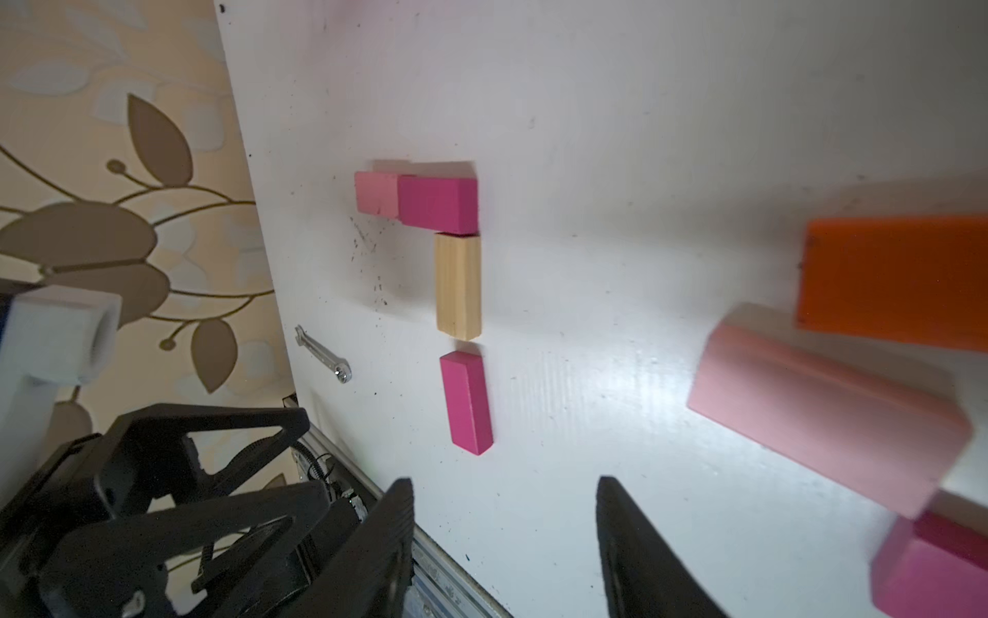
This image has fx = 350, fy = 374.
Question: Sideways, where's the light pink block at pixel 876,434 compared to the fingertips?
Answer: Right 102mm

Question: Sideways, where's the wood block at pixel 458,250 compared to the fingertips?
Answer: Left 27mm

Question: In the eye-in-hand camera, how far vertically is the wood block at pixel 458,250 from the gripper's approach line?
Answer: Up 25mm

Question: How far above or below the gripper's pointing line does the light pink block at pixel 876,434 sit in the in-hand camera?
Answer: Up 15mm

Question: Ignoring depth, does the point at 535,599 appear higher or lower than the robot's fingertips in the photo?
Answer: Lower

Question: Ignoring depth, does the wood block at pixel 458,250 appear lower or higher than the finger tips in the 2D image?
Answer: Higher

